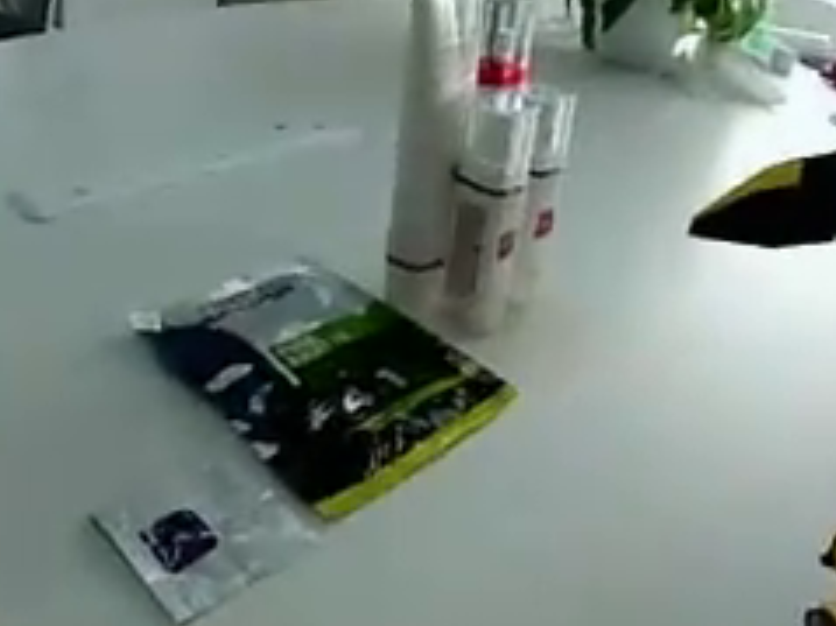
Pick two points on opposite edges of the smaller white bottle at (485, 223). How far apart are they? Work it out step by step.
True size ≈ 11.8 cm
Edge pixels: (474, 330), (500, 97)
Apparent size = √((500 − 474)² + (330 − 97)²) = 234 px
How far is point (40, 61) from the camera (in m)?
0.804
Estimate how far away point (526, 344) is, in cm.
38.2
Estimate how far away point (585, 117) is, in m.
0.759
